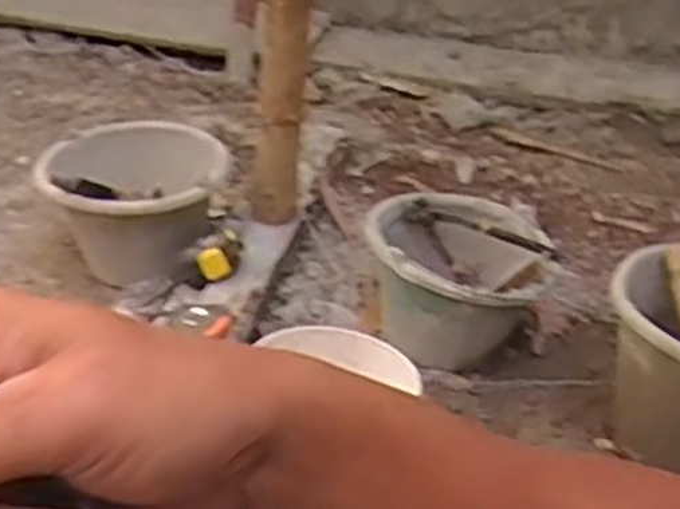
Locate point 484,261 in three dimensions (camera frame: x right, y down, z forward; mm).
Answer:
(195, 10, 1259)

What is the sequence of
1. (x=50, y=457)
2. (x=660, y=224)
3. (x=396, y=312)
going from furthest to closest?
(x=660, y=224)
(x=396, y=312)
(x=50, y=457)

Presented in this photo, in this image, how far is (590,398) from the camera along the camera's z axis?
1.174 meters

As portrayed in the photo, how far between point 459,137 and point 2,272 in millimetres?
1089

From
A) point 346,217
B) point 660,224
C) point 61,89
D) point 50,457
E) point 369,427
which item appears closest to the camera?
point 50,457

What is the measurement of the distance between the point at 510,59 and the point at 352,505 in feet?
8.367

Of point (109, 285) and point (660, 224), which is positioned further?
point (660, 224)

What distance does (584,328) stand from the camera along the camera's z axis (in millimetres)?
1341

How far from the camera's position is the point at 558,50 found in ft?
9.358

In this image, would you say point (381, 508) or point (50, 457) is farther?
point (381, 508)

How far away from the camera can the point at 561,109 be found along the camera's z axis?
7.723ft

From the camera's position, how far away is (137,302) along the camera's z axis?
1239mm

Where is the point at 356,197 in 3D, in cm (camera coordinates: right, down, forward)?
(2.7, -9.5, 156.8)

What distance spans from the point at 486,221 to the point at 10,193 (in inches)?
30.87

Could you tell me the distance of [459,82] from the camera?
2538 millimetres

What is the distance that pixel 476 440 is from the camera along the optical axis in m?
0.312

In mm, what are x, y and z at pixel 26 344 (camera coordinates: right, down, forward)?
(-86, 25, 260)

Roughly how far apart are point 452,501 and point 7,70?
6.708 feet

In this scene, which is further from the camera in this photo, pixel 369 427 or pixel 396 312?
pixel 396 312

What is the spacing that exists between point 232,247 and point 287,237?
0.350 feet

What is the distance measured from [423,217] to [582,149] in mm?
1001

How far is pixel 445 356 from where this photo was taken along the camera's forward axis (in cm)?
119.2

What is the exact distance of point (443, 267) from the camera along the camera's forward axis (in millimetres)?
1274
